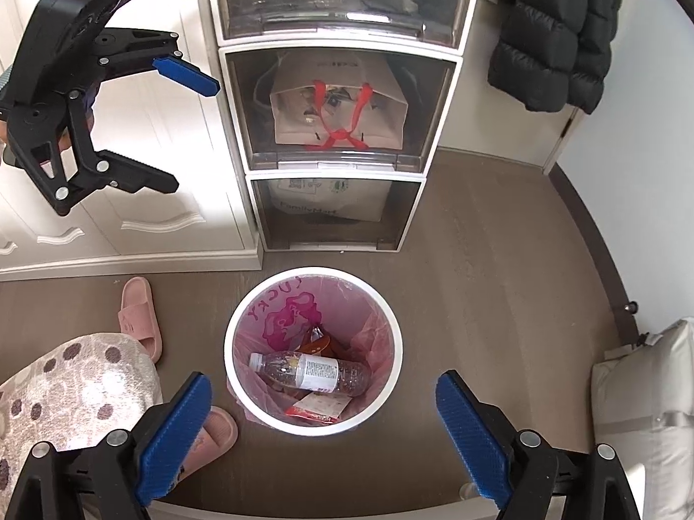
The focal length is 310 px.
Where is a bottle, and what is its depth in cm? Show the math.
Position in the image: (289, 369)
Endpoints: (306, 389), (312, 354)
Size in the image = √((312 − 306)² + (389 − 354)²) = 36 px
Physical size ≈ 6.1 cm
Distance from the camera = focal length × physical size / size in the image = 310 × 6.1 / 36 = 52.5 cm
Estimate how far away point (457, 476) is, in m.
0.57
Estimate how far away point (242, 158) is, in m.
0.55
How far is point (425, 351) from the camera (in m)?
0.72
